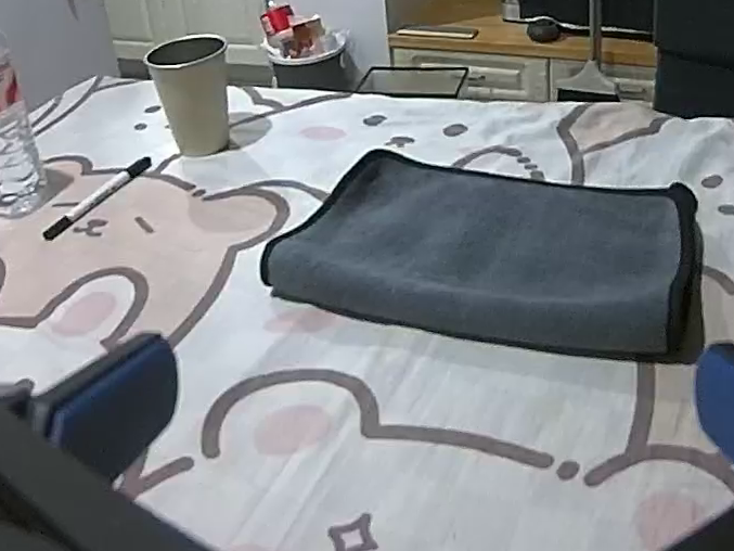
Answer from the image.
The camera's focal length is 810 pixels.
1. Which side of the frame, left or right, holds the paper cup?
Left.
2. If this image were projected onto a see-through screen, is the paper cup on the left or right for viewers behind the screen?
Right.
